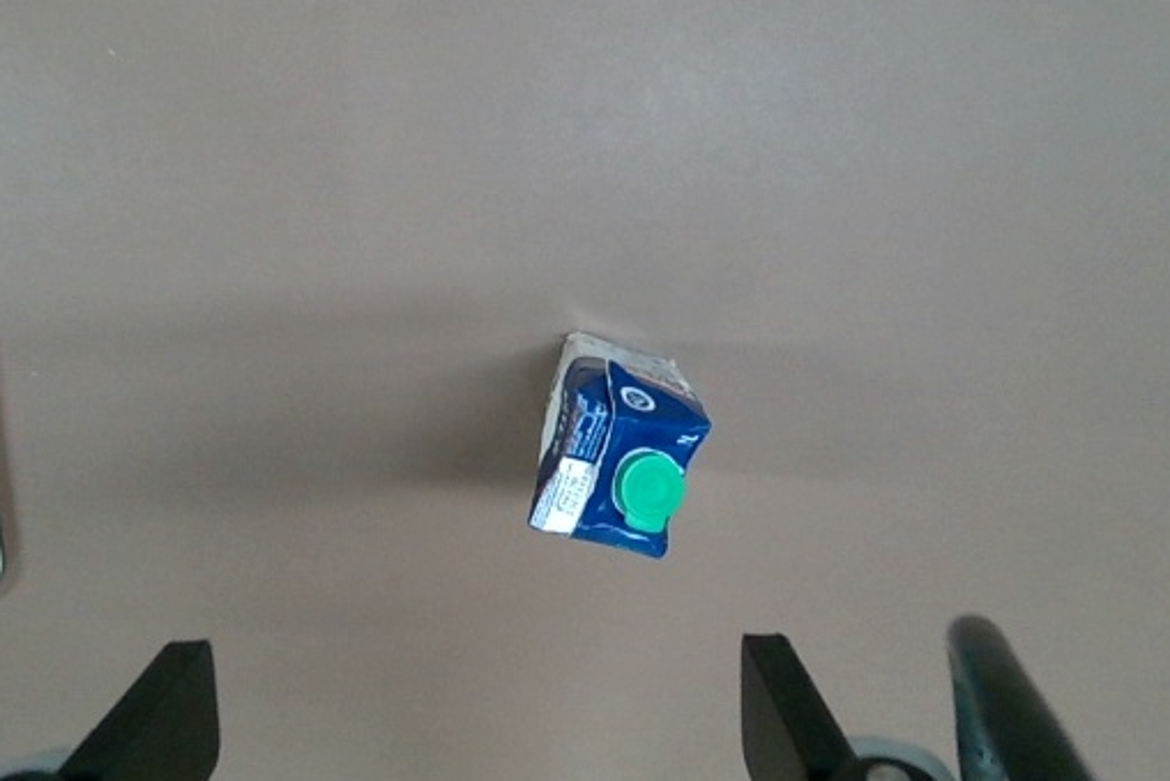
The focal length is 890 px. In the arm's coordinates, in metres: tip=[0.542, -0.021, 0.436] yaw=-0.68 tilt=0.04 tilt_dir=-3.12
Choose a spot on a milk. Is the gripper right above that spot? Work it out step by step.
Milk: at (613, 457)
Where the gripper would land: (537, 319)
Gap right in the picture ≈ 0.039 m
Gap up in the picture ≈ -0.038 m
Picture right, in the arm's axes = (cos(yaw), sin(yaw)) = (cos(-0.68), sin(-0.68)) = (0.778, -0.629)
Picture up, in the arm's axes = (-sin(yaw), cos(yaw)) = (0.629, 0.778)
Move = gap right * picture right + gap up * picture up = 0.039 * (0.778, -0.629) + (-0.038) * (0.629, 0.778) = (0.006, -0.054) m
Goal = tip + move = (0.542, -0.021) + (0.006, -0.054) = (0.548, -0.075) m
Distance to move = sqrt(0.006^2 + (-0.054)^2) = 0.054 m
Lined up (within 0.02 m)? 0.054 >= 0.02, so no
